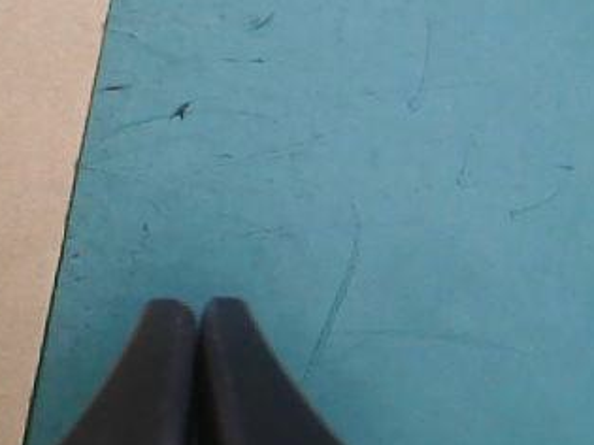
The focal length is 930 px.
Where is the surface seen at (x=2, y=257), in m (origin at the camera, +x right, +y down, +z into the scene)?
(-0.075, 0.009, 0.234)

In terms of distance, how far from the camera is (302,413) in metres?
0.093

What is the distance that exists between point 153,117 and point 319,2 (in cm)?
5.6

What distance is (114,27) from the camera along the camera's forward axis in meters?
0.244

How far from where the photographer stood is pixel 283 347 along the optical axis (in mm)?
243

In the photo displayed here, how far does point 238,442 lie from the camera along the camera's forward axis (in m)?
0.087

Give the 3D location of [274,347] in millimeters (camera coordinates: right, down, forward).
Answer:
(-6, 32, 243)

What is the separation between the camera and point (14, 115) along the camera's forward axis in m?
0.238

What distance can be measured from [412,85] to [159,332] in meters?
0.162

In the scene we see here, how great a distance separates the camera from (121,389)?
0.311 ft

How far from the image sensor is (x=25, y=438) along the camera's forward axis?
232 mm

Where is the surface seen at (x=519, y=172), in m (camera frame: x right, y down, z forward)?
(0.058, -0.014, 0.256)

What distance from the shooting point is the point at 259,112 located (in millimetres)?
248

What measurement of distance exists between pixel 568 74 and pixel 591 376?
0.257 feet

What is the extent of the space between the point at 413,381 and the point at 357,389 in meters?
0.014

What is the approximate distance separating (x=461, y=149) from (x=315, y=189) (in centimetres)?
4.0

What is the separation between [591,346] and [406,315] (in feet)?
0.154

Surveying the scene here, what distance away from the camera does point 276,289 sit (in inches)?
9.62
